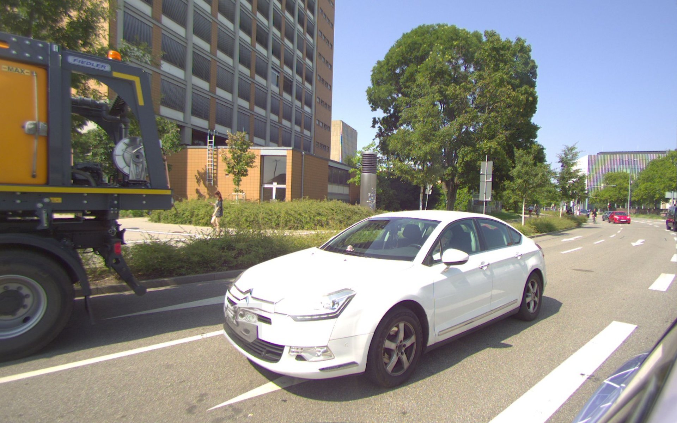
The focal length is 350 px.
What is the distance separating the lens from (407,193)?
44094 mm

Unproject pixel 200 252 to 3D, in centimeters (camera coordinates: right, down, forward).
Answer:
(-286, 92, 750)

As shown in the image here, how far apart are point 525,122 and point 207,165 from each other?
88.5ft

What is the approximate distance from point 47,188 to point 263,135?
41493 mm

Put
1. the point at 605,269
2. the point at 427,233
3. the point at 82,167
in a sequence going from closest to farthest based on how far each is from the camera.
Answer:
the point at 427,233 → the point at 82,167 → the point at 605,269

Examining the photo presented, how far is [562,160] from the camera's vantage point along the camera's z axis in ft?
98.9

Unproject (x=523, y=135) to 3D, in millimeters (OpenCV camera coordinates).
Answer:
(16642, -6087, 30680)

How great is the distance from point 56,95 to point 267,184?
21115 mm

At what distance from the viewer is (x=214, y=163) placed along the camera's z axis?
26758 millimetres

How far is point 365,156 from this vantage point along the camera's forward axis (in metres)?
20.5

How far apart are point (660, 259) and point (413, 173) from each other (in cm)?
792

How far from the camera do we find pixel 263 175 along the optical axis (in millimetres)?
26402

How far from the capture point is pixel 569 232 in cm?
2253

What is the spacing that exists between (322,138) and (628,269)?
178 feet

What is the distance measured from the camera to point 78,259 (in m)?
5.20

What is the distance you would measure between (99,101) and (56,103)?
0.54 m

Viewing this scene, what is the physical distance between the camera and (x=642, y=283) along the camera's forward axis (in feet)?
23.0

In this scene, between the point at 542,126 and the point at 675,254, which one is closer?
the point at 675,254

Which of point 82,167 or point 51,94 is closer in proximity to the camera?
point 51,94

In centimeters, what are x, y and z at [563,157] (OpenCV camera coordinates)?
(1967, -409, 2993)

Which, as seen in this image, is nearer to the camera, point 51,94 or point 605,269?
point 51,94

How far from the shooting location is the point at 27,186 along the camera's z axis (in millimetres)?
3428

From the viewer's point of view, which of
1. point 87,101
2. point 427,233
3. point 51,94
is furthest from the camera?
point 87,101
